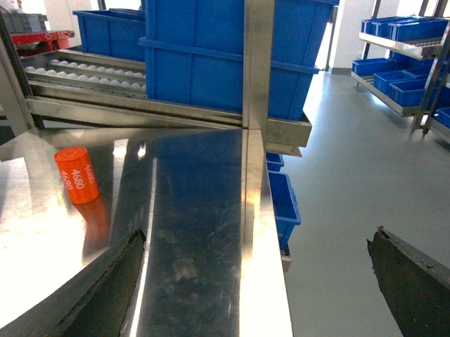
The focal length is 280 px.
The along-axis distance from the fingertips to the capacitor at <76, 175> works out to 29.3 cm.
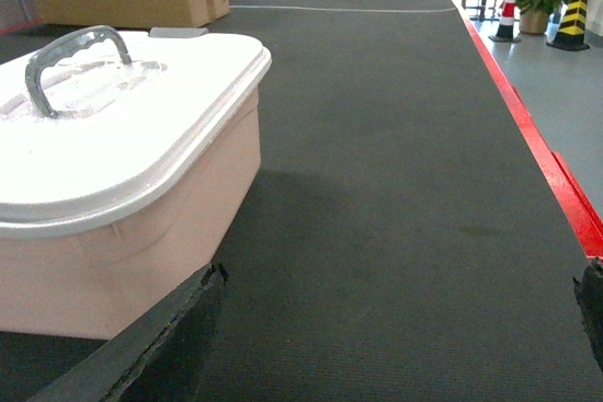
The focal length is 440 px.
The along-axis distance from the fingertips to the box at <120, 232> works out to 13.3 cm.
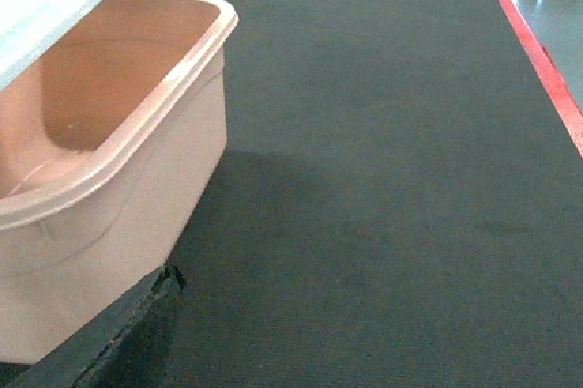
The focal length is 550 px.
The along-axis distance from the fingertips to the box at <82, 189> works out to 13.2 cm.
